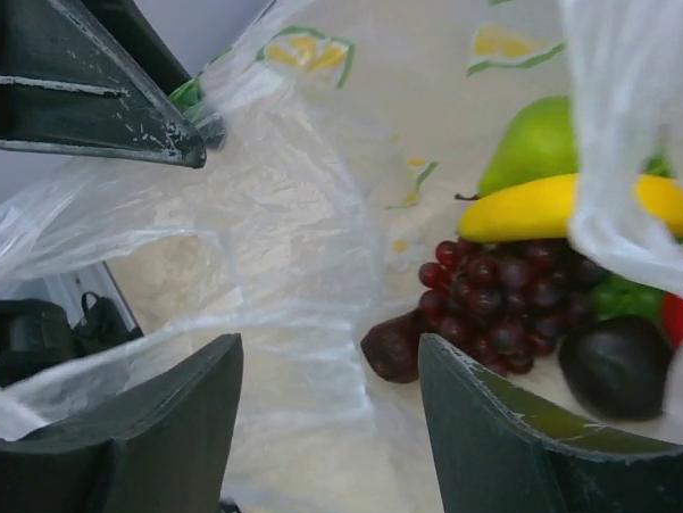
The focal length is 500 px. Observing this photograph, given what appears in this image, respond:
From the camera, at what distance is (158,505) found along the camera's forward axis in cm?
8.4

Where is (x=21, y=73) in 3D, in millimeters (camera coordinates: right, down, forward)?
(-114, -65, 172)

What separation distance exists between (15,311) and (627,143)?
0.467 metres

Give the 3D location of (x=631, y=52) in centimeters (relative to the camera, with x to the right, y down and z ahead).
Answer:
(8.5, -5.9, 14.5)

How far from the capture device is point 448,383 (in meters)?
0.114

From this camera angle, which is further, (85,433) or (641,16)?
(641,16)

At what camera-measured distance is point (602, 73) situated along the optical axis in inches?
5.76

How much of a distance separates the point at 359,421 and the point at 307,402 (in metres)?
0.051

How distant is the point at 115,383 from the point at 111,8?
1.289 feet

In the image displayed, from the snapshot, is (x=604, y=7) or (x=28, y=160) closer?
(x=604, y=7)

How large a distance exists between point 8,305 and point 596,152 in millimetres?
463

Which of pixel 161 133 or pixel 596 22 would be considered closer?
pixel 596 22

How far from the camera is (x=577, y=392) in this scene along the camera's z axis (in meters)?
0.296

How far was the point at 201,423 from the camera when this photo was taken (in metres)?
0.105

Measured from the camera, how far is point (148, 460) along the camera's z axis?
0.261 ft

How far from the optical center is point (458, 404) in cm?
10.6

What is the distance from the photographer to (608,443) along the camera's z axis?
0.227ft

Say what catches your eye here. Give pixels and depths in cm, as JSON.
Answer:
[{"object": "green apple", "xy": [536, 147], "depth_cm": 31.1}, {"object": "dark plum", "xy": [622, 369], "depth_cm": 27.6}, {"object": "yellow banana", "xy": [548, 209], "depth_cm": 29.0}]
